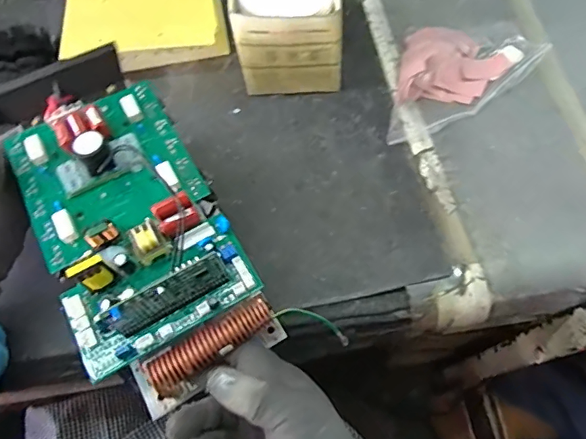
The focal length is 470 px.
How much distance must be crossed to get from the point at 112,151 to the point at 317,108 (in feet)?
0.792

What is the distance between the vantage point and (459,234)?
0.443 metres

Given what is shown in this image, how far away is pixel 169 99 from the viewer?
55.4 cm

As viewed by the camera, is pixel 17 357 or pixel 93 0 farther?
pixel 93 0

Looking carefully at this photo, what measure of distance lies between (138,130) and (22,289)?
7.16 inches

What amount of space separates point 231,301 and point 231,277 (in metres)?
0.018

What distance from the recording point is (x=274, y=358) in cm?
36.9

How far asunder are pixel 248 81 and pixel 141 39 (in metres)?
0.128

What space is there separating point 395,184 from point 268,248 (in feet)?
0.477

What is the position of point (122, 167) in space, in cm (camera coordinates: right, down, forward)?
(-13.6, -4.1, 38.9)

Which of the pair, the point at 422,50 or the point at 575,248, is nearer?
the point at 575,248

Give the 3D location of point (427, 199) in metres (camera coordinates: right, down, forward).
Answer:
(0.135, -0.020, 0.464)

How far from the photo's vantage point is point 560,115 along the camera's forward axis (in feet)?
1.654

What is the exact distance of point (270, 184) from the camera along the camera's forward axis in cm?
49.5

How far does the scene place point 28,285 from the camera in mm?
448

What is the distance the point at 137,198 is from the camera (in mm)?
381

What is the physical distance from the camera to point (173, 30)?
538 mm

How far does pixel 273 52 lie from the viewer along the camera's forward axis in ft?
1.585

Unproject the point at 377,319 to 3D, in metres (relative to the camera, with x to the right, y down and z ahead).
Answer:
(0.077, 0.091, 0.423)

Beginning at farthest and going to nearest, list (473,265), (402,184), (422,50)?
(422,50)
(402,184)
(473,265)

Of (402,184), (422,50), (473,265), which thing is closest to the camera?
(473,265)

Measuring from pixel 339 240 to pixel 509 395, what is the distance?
547 millimetres
